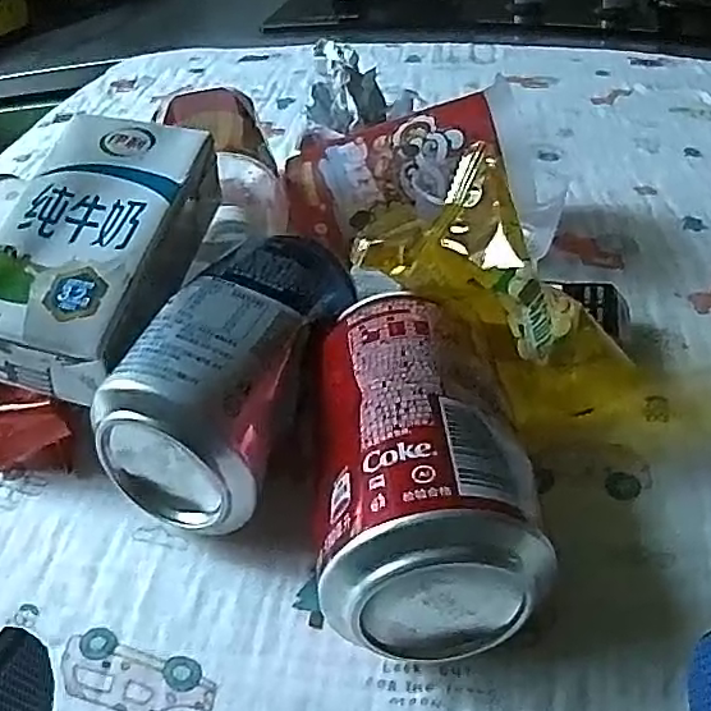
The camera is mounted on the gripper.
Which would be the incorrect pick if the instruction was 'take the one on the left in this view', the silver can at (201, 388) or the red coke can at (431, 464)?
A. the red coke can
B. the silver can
A. the red coke can
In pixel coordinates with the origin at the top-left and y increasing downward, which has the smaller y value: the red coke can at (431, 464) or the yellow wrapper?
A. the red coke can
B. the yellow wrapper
B. the yellow wrapper
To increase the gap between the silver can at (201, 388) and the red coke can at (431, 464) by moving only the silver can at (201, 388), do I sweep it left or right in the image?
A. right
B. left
B. left
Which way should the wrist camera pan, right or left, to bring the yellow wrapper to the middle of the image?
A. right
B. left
A. right
